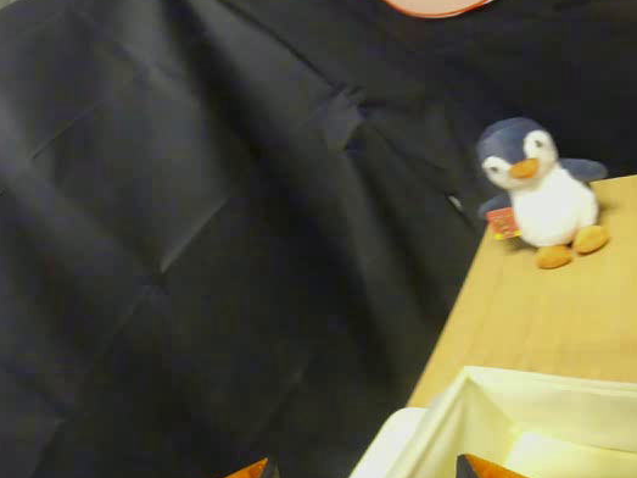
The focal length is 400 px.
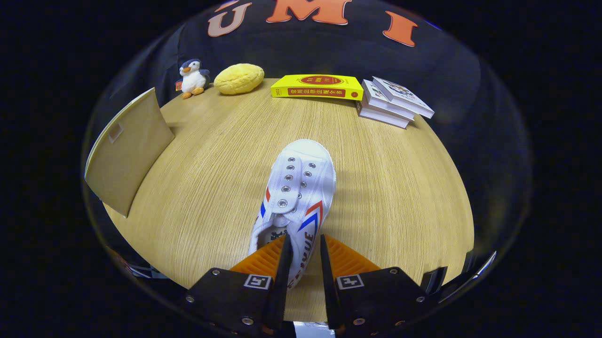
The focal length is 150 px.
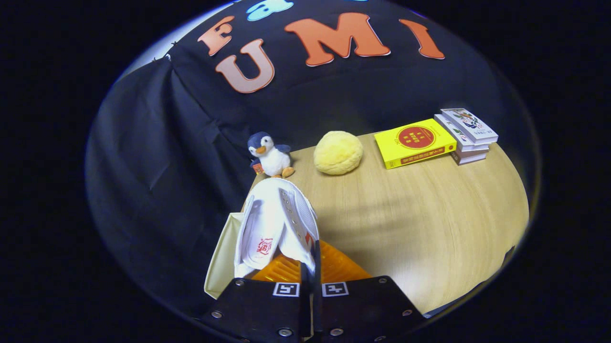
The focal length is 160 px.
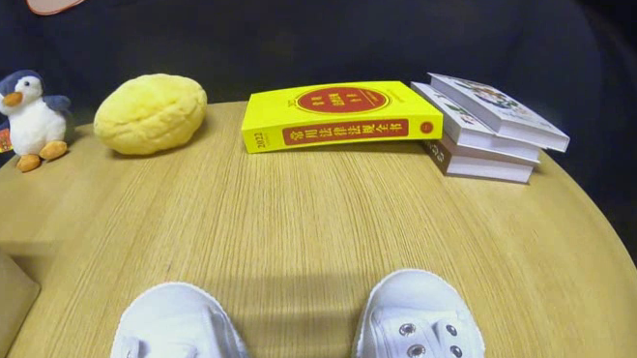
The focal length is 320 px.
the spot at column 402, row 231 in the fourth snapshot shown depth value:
11.7 in
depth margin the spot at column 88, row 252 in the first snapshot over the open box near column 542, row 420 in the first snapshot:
15.0 in
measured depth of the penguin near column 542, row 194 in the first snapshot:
17.1 in
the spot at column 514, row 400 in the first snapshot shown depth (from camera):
9.1 in
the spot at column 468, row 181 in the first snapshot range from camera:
33.6 in
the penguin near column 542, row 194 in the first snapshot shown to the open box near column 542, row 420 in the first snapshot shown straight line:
12.5 in
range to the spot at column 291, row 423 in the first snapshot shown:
27.8 in
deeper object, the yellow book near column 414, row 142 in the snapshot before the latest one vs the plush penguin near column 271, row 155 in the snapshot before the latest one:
the plush penguin
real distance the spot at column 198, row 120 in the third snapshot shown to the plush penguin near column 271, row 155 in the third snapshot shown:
23.4 in
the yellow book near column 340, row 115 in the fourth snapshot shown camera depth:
16.0 in
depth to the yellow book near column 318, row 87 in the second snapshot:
14.2 in
